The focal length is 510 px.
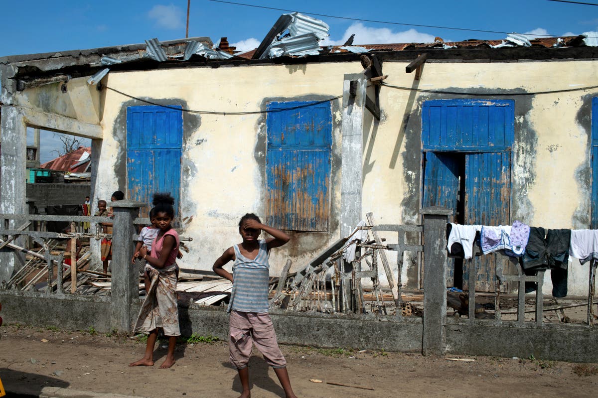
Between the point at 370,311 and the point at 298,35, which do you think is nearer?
the point at 370,311

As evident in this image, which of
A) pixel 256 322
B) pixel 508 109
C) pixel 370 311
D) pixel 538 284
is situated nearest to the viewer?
pixel 256 322

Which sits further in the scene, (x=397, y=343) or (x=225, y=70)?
(x=225, y=70)

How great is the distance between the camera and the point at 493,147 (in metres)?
8.20

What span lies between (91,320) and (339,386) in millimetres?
3118

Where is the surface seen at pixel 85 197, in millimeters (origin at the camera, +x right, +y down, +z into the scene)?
(-7299, -68, 17500)

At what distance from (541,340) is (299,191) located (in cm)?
486

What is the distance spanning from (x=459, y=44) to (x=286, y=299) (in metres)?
5.20

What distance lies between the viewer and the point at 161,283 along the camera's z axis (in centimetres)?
489

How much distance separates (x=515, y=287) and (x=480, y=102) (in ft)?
9.93

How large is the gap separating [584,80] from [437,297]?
5.11 metres

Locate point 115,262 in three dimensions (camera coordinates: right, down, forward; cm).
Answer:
(-204, 71, 571)

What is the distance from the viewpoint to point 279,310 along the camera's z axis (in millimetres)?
5375

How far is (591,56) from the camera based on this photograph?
7.93 meters

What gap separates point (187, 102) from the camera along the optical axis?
9.39m

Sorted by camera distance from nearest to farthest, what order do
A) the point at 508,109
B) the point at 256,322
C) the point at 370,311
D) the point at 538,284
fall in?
the point at 256,322 < the point at 538,284 < the point at 370,311 < the point at 508,109

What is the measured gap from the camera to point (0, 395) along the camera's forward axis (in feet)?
12.2

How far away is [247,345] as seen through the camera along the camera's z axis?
408cm

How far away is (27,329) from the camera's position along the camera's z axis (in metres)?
6.07

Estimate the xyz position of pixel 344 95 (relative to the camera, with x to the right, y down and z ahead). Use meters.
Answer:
(0.59, -1.34, 6.63)

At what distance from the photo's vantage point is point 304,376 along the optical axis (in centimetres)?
462

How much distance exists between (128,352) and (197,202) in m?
4.29

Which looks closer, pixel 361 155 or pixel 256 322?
pixel 256 322
